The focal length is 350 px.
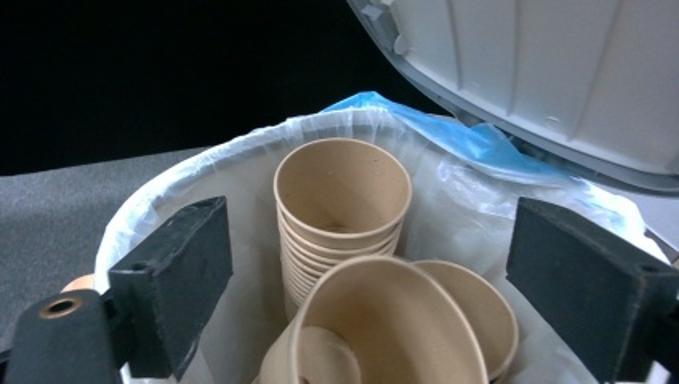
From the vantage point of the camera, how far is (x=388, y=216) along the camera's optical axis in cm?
21.6

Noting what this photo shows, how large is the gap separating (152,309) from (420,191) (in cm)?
19.3

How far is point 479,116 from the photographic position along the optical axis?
19.6 centimetres

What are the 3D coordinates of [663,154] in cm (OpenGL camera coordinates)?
(12.0, 1.4, -12.8)

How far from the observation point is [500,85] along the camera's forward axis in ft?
0.566

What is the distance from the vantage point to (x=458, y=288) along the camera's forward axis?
0.208 meters

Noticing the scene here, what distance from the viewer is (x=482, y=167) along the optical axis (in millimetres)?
186

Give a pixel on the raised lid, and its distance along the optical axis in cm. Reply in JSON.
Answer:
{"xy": [546, 72], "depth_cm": 14.3}

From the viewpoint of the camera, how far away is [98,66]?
0.668m

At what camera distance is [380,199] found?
0.217m

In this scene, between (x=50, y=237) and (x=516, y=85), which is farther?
(x=50, y=237)

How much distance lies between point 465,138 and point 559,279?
4.90 inches

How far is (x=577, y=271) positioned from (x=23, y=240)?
1.720 meters

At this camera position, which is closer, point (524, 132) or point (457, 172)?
point (524, 132)

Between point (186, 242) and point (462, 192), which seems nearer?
point (186, 242)

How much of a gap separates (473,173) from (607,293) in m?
0.141

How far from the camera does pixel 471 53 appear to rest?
0.554 ft

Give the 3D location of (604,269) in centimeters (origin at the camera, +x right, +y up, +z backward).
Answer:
(5.1, -1.5, -6.6)

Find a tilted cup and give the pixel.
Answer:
(393, 328)
